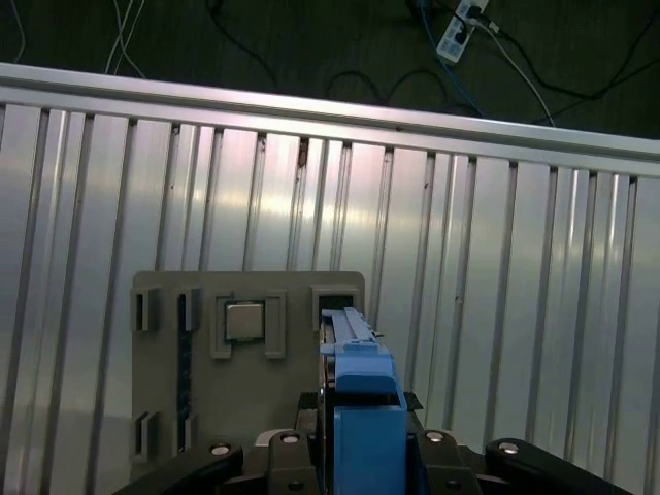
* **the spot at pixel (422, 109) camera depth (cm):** 122.7
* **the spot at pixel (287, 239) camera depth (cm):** 37.7
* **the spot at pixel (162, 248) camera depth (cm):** 37.6
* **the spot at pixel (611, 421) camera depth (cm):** 38.3
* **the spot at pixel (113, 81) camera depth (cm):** 37.3
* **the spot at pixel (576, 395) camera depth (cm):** 38.2
